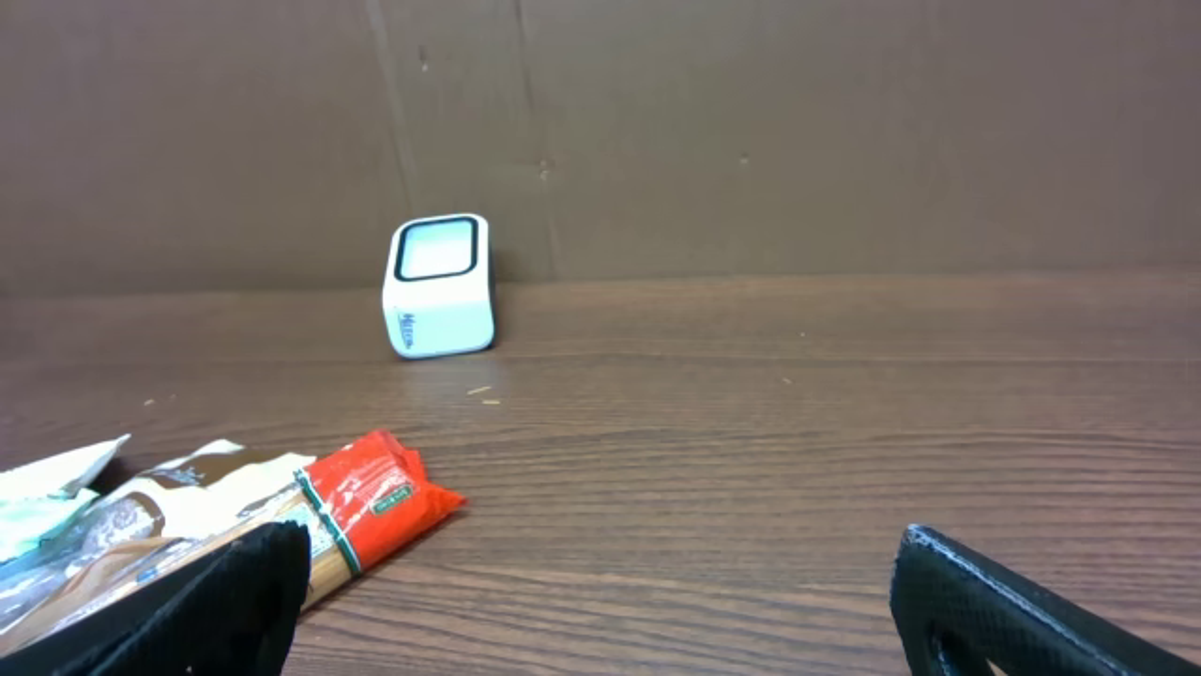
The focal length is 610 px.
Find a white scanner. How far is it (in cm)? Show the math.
Location: (438, 284)
Endpoints: (384, 290), (491, 282)
Span in the image = √((491 − 384)² + (290 − 282)²) = 107 px
Physical span ≈ 9.0 cm
Distance = focal length × physical span ÷ span in the image = 610 × 9.0 ÷ 107 = 51.3 cm
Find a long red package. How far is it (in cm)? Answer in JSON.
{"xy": [376, 498], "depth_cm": 32.5}
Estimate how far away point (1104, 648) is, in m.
0.059
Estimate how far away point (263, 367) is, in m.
0.548
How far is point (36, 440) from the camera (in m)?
0.476
